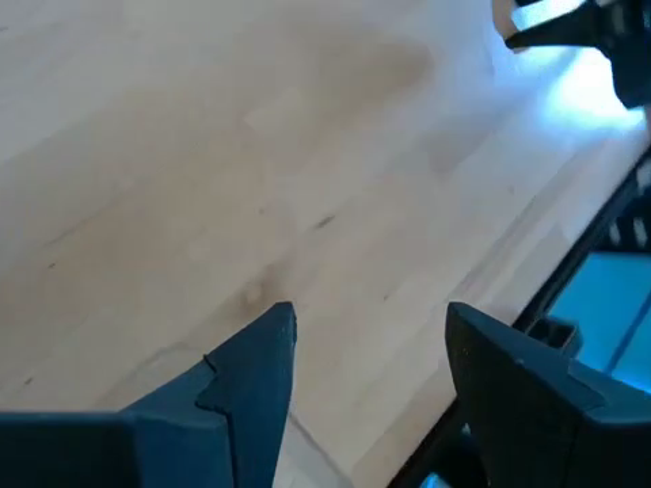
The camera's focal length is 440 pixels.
**Question:** Distance, the surface at (185, 283) to the surface at (327, 198)? Use a full sentence.
**Answer:** The surface at (185, 283) and the surface at (327, 198) are 4.9 inches apart.

**Question:** If I'm looking through this camera, how far away is the surface at (190, 294)? Use a full sentence.
**Answer:** In this image, the depth of the surface at (190, 294) is roughly 11.3 inches.

**Question:** please estimate depth for the surface at (185, 283)
Use a full sentence.
**Answer:** The camera is separated from the surface at (185, 283) by 11.2 inches.

**Question:** Give the 3D distance separating the surface at (501, 461) and the surface at (327, 239). Use a full sentence.
**Answer:** In the real scene, the surface at (501, 461) and the surface at (327, 239) are separated by 10.9 inches, point to point.

**Question:** How far does the surface at (327, 198) lie from the point of view of this shot? Use a full sentence.
**Answer:** The camera is separated from the surface at (327, 198) by 13.5 inches.

